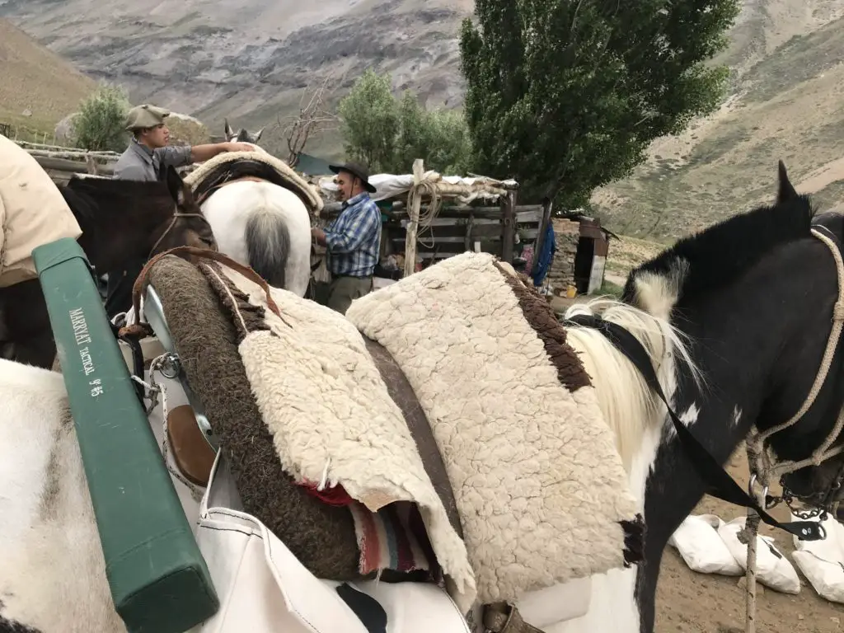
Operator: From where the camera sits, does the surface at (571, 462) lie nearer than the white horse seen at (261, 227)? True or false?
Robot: True.
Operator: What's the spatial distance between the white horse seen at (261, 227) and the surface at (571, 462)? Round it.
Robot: The distance is about 216 cm.
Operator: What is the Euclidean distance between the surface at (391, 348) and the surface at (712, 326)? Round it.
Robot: Straight line: 63 cm.
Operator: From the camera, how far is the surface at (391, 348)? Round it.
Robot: 114 cm from the camera.
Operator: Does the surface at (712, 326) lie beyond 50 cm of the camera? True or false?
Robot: True.
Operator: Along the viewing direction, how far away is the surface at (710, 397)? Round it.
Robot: It's about 119 cm away.
